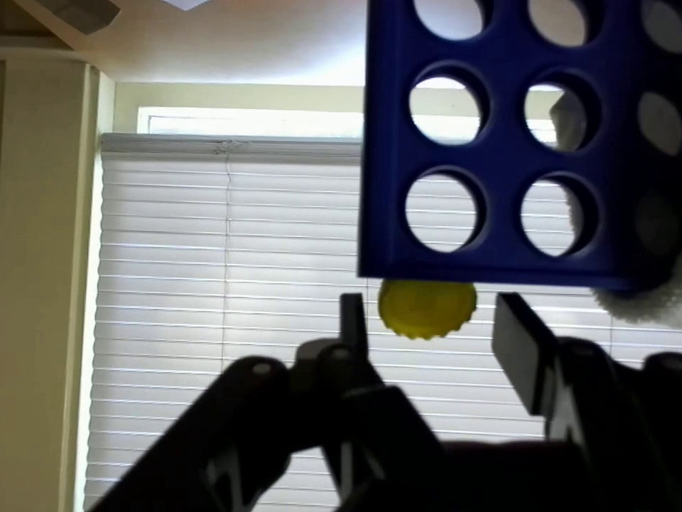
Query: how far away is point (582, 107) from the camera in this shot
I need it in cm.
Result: I'd say 16.7 cm.
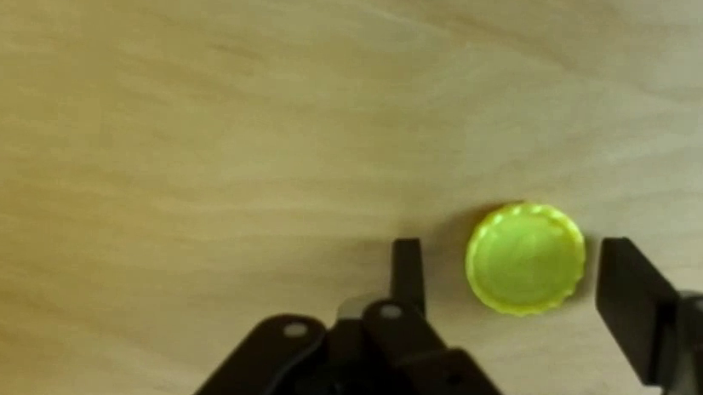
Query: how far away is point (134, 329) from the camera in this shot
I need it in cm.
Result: I'd say 18.0 cm.
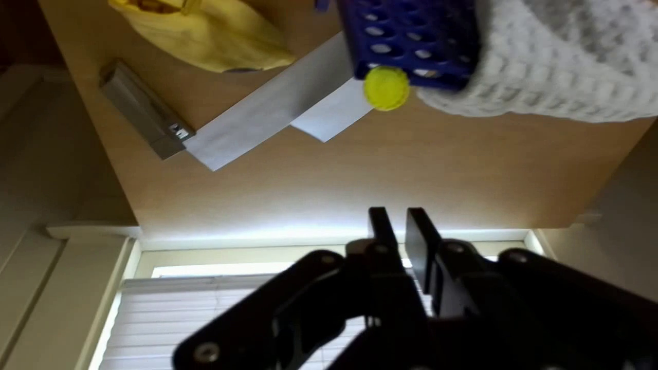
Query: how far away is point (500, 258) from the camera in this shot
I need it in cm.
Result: I'd say 12.2 cm.
